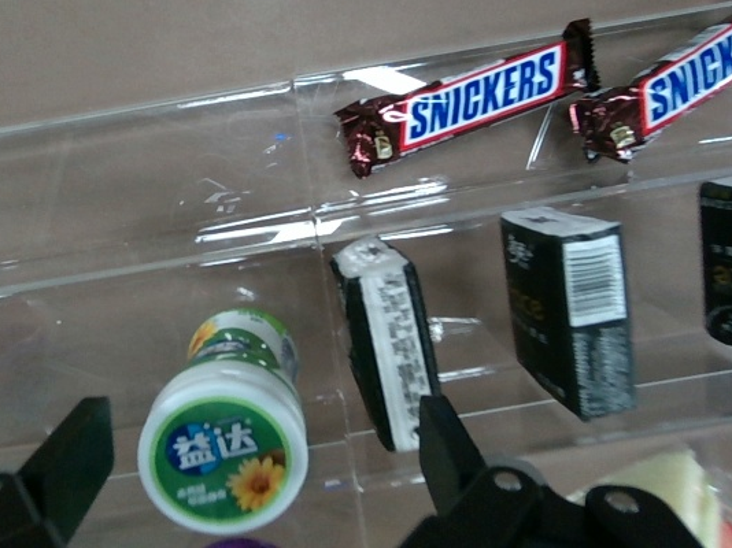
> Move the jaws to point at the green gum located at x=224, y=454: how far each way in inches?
left by 0.6 inches, down by 0.9 inches
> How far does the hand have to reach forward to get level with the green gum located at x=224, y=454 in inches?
0.4 inches
